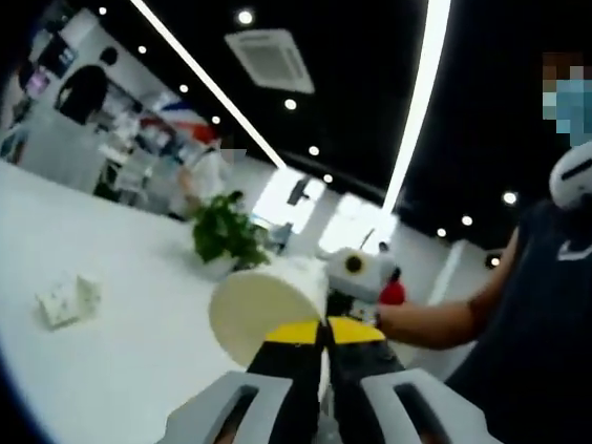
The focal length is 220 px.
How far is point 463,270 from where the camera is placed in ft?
12.89

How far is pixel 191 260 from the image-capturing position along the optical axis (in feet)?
2.87

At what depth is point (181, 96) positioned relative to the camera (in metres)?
4.36

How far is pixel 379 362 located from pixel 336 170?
5.24m

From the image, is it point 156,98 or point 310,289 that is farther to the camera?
point 156,98

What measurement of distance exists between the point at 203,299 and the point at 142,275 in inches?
8.21

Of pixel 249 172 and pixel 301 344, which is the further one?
pixel 249 172

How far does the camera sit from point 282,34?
1511 mm

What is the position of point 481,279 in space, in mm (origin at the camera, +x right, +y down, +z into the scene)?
(4279, 1365, 3756)

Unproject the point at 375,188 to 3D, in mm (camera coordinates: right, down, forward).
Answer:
(1763, -757, 4742)

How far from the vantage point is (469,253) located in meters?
3.99

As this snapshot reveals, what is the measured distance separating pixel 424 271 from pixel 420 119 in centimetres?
433.2

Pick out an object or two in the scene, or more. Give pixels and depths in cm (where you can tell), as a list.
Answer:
- white table (86, 385)
- potted plant (227, 230): 77.9 cm
- white paper cup (265, 304): 11.0 cm
- crumpled paper scrap (66, 300)
- dark shirt (562, 322)

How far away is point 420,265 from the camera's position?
16.050ft

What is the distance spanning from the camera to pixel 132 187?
2220mm

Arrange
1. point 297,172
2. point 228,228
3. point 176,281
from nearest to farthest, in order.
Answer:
point 176,281 < point 228,228 < point 297,172

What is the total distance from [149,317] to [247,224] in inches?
21.26

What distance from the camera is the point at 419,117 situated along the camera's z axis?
169.3 cm
